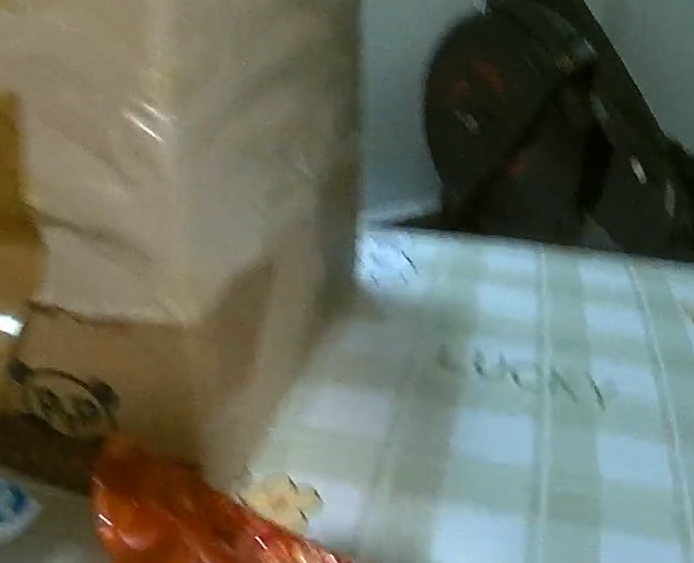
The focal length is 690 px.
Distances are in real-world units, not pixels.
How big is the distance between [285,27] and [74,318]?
118mm

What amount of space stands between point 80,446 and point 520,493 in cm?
17.1

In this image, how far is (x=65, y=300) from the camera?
0.662 ft

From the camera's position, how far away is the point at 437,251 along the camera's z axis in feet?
1.489

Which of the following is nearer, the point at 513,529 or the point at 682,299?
the point at 513,529

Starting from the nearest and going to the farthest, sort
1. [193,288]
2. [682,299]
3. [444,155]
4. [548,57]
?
[193,288], [682,299], [548,57], [444,155]

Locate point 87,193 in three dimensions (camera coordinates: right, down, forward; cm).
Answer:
(-6.9, -2.6, 18.1)

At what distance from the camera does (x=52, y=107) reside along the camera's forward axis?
6.75 inches

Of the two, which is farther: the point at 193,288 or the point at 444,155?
the point at 444,155

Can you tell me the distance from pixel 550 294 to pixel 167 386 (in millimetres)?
270

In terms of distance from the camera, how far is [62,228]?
18.9 centimetres

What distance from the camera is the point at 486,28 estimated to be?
129.3cm

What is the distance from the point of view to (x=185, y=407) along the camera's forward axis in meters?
0.213

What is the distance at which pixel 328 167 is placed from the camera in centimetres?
30.5

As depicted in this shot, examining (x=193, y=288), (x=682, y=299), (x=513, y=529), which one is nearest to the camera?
(x=193, y=288)

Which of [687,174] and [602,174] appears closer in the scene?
[687,174]

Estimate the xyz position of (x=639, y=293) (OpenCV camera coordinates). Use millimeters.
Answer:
(186, 2, 420)

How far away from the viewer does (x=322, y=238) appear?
31.3cm

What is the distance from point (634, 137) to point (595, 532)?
984mm

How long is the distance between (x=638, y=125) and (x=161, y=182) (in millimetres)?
1063

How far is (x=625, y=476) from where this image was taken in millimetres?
275

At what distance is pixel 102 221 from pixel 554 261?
336mm

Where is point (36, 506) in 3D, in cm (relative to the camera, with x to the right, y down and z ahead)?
(-11.4, 8.1, 23.0)
